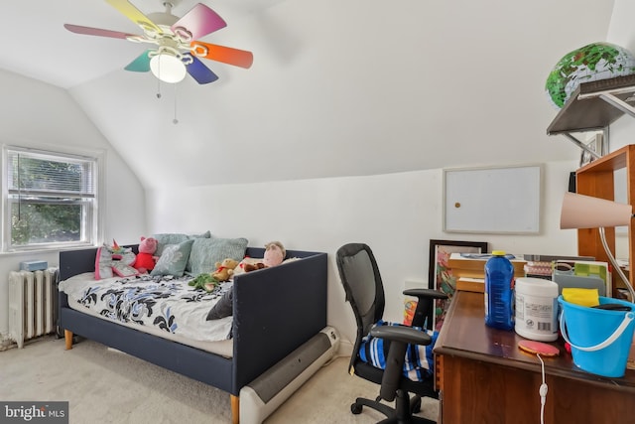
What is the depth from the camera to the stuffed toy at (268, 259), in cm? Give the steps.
Edges: (244, 272), (283, 246)
Physical span across the line of sight ≈ 39.8 cm
Span in pixels = sqrt((283 - 244)^2 + (272 - 246)^2) = 47 px
Focal length ≈ 300 px
Depth = focal length * physical span / span in pixels = 300 * 39.8 / 47 = 254.0 cm
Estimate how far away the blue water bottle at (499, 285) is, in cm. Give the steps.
Edges: (499, 250), (499, 329)
Physical span across the line of sight ≈ 25.5 cm
Span in pixels = 329 - 250 = 79 px
Depth = focal length * physical span / span in pixels = 300 * 25.5 / 79 = 96.8 cm
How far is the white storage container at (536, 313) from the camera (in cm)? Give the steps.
Edges: (536, 278), (536, 341)
Physical span across the line of sight ≈ 17.3 cm
Span in pixels = 341 - 278 = 63 px
Depth = focal length * physical span / span in pixels = 300 * 17.3 / 63 = 82.4 cm
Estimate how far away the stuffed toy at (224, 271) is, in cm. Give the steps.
Edges: (231, 258), (218, 280)
Physical span across the line of sight ≈ 23.0 cm
Span in pixels = sqrt((231 - 218)^2 + (280 - 258)^2) = 26 px
Depth = focal length * physical span / span in pixels = 300 * 23.0 / 26 = 265.4 cm
